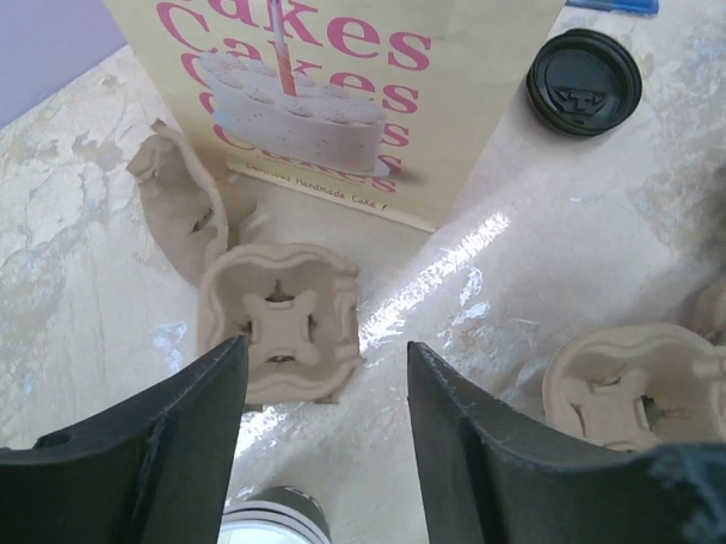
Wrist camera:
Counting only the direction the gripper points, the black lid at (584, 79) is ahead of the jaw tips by 12.0 inches.
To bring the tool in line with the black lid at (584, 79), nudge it right.
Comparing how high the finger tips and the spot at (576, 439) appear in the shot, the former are higher.
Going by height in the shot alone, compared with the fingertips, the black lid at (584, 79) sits higher.
